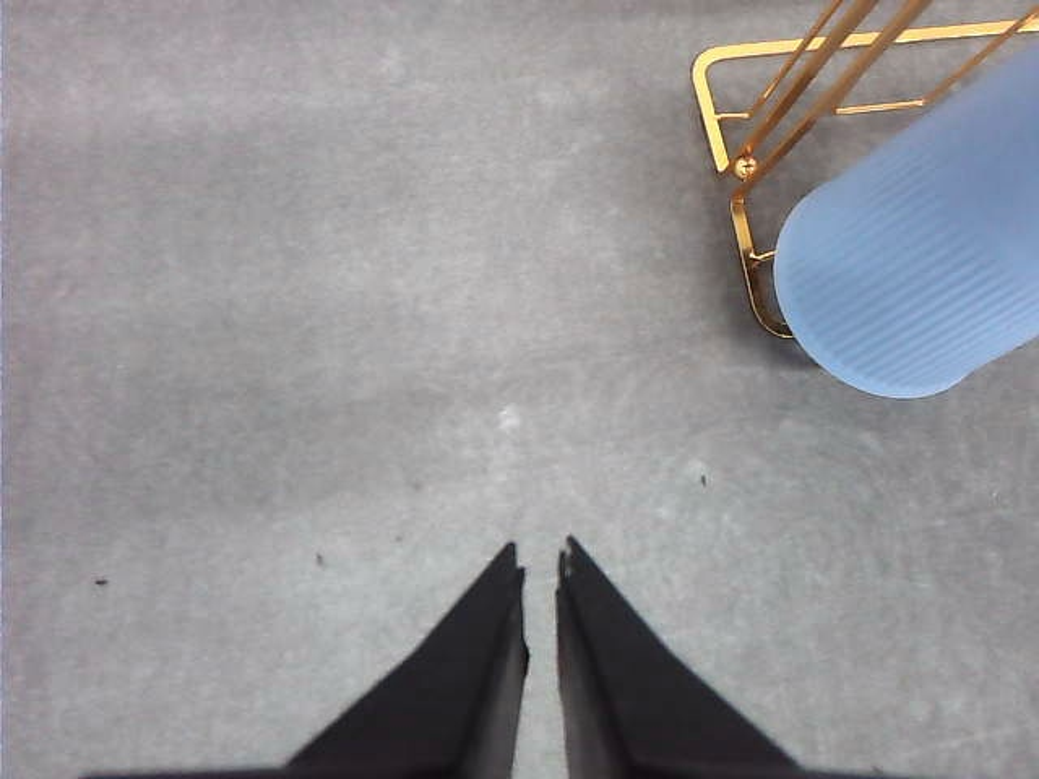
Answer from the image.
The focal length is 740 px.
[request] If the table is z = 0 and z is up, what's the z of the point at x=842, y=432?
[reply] Roughly 0.0 centimeters.
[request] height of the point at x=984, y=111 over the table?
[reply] Roughly 12.6 centimeters.
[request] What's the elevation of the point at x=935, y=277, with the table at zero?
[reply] Roughly 9.6 centimeters.
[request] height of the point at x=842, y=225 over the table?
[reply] Roughly 7.5 centimeters.
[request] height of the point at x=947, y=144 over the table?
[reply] Roughly 11.5 centimeters.
